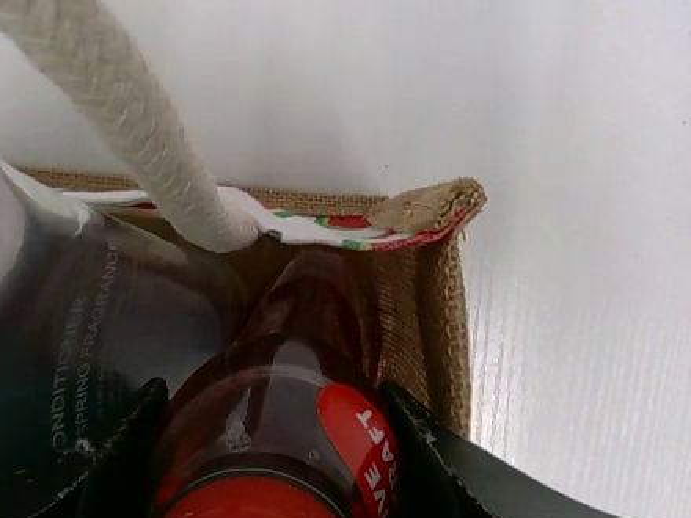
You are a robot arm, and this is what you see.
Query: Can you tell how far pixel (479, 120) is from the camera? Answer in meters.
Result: 0.283 meters, roughly.
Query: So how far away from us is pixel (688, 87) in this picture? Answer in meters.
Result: Looks like 0.290 meters.
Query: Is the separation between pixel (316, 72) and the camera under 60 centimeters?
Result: Yep.
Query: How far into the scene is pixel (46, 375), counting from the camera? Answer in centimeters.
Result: About 10.5 centimeters from the camera.
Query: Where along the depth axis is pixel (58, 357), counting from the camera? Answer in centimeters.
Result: 10.9 centimeters or so.
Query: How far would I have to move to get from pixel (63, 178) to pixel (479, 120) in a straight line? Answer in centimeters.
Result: The distance is about 18.7 centimeters.
